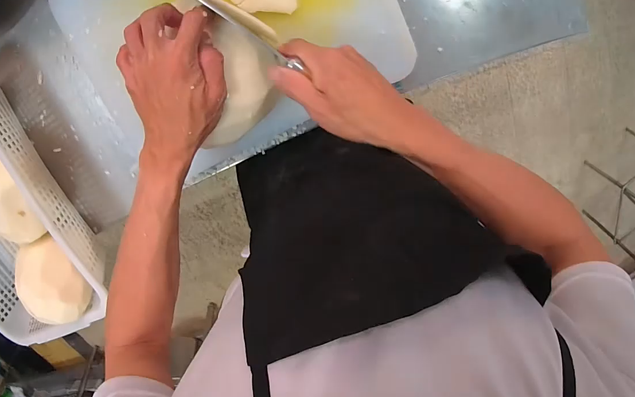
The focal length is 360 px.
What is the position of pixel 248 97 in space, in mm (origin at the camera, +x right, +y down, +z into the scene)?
(-67, -98, 329)

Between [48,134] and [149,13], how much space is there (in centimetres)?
31.9

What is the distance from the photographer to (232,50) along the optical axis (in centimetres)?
30.9

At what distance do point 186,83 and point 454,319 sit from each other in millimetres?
267

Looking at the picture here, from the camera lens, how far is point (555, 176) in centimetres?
159.0

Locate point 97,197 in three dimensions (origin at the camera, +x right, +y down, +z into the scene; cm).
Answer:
(-35.3, -0.3, 48.9)

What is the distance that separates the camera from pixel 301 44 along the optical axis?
0.30 meters

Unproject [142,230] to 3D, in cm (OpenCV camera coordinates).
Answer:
(-16.4, 3.0, 30.4)

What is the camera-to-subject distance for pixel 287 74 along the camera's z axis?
0.30 m

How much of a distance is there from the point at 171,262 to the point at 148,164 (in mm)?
105

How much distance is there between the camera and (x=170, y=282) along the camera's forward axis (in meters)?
0.34

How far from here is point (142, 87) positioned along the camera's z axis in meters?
0.27

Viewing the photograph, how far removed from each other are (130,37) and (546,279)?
15.24 inches

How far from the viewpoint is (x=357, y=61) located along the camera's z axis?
0.949ft

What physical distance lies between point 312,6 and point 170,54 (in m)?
0.20

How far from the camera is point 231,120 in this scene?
0.34m

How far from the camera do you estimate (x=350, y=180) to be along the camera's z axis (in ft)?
1.24
